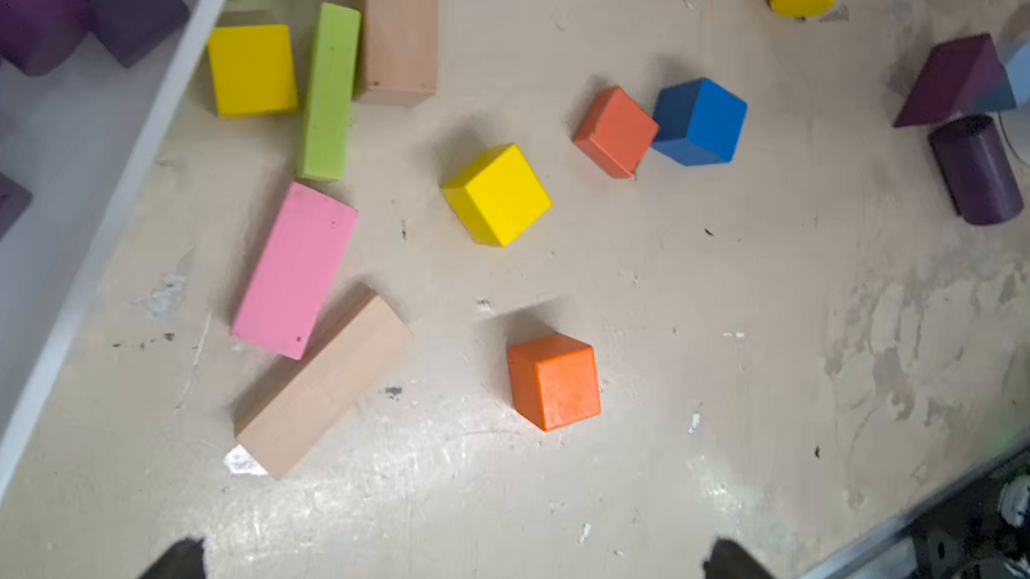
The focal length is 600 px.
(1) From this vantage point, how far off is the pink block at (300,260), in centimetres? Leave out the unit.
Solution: 23.0
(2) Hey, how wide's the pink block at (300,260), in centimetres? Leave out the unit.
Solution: 2.8
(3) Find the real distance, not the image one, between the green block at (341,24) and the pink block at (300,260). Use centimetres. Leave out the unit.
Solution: 8.4
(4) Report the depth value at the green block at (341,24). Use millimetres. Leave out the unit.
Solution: 218
